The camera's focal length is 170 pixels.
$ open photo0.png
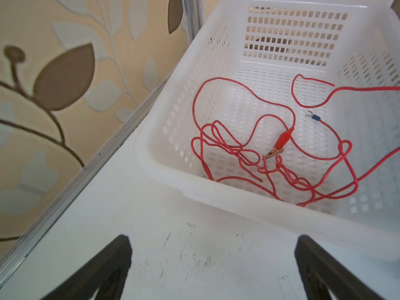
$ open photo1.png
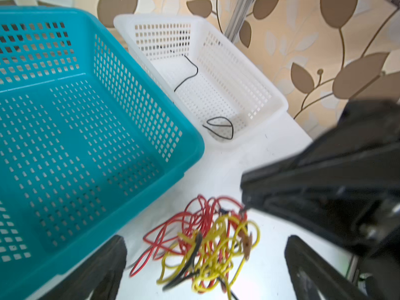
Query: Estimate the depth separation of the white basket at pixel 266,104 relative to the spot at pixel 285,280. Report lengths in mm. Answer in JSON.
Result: {"answer_mm": 125}
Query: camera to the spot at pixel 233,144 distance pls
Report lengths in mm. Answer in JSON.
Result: {"answer_mm": 268}
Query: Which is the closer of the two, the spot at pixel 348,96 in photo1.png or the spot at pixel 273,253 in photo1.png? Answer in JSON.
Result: {"answer": "spot at pixel 273,253 in photo1.png"}
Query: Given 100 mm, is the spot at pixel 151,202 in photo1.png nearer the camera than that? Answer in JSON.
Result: {"answer": false}
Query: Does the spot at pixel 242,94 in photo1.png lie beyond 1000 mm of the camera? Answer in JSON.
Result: {"answer": false}
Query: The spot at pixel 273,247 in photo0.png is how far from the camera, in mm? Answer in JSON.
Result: {"answer_mm": 190}
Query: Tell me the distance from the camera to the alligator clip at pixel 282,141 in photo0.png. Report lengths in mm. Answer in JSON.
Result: {"answer_mm": 242}
